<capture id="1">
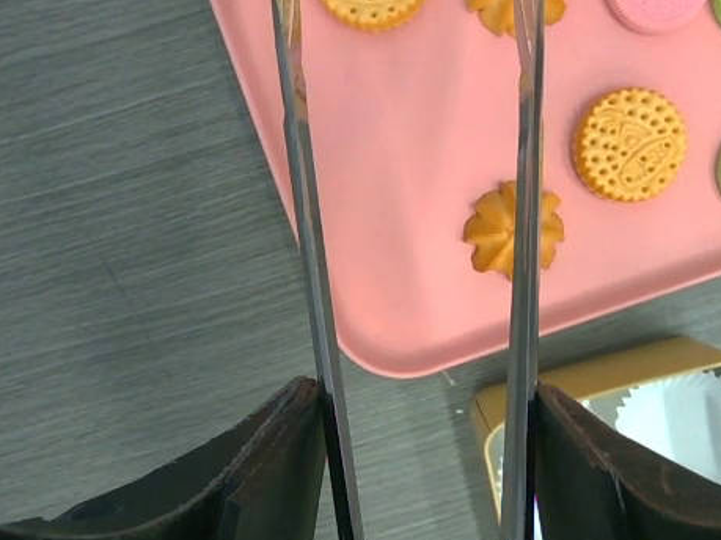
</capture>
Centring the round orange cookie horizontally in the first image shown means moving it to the left.
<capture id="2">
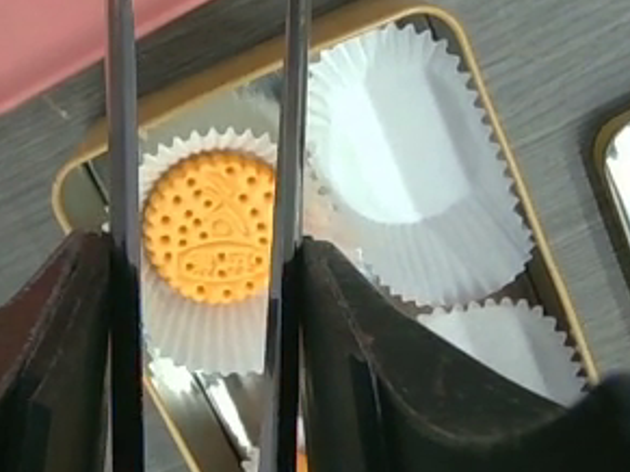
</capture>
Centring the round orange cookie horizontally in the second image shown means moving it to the right.
